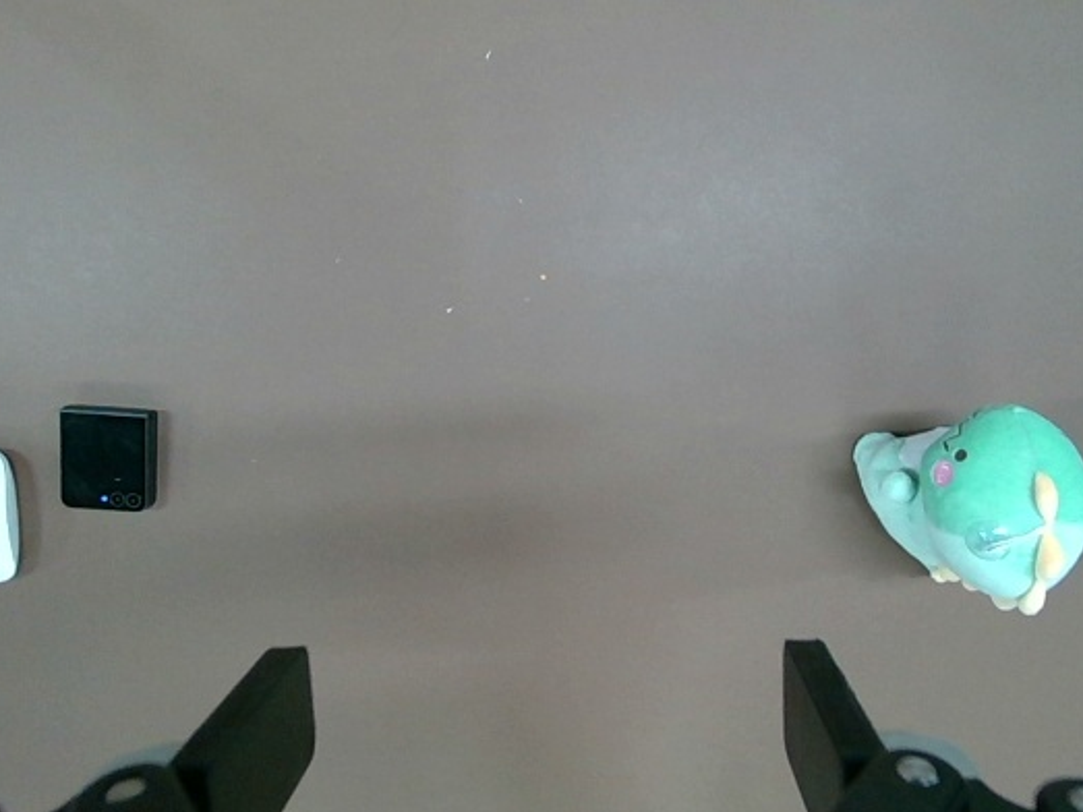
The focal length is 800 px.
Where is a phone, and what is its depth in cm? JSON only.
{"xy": [108, 460], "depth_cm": 64.6}
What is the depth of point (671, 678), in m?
0.682
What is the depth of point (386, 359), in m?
0.654
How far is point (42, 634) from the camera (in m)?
0.678
